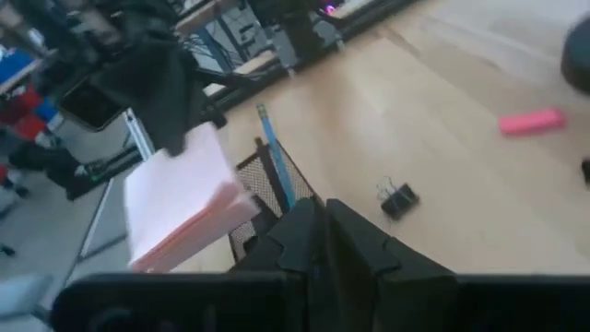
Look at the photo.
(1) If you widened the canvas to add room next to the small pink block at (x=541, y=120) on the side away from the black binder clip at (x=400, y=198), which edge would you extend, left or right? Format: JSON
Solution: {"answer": "right"}
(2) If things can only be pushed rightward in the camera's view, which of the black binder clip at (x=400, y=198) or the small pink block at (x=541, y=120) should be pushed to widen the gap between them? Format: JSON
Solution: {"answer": "the small pink block"}
